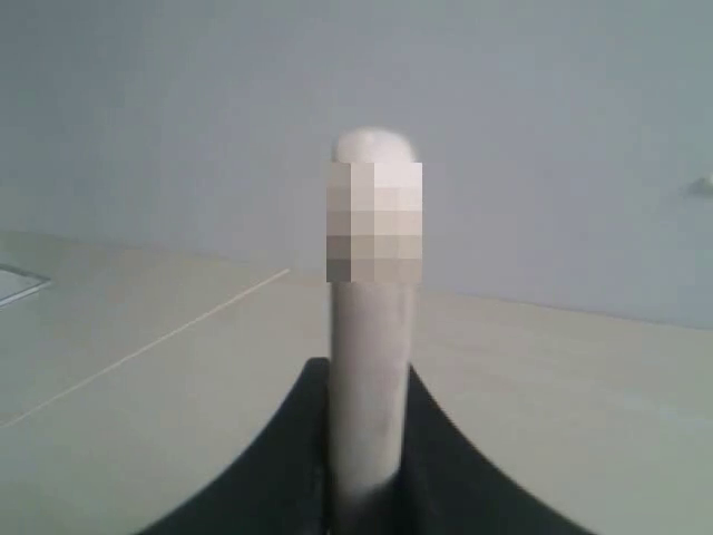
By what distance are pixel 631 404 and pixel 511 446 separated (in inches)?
3.69

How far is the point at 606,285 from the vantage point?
50.0 cm

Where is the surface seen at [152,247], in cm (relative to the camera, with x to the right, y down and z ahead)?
(-38.9, 0.1, 106.1)

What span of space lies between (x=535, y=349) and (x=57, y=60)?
98.1 cm

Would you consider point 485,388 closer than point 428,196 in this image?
Yes

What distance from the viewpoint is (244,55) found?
696 millimetres

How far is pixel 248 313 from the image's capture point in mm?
677

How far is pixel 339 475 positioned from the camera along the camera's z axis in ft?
0.279

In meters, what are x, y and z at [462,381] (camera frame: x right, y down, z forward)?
(0.090, 0.112, 0.459)

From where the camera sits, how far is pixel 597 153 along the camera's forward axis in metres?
0.459

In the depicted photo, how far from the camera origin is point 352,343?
7.6 cm

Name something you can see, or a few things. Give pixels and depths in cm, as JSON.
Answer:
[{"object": "paint brush", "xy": [370, 368], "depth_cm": 7.7}]

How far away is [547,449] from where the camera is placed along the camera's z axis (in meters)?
0.369

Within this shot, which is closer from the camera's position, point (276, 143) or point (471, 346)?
point (471, 346)

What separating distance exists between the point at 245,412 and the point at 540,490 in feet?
0.825

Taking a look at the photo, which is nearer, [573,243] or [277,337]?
[573,243]

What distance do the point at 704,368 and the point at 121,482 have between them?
450 millimetres

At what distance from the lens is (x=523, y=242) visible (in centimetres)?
53.9
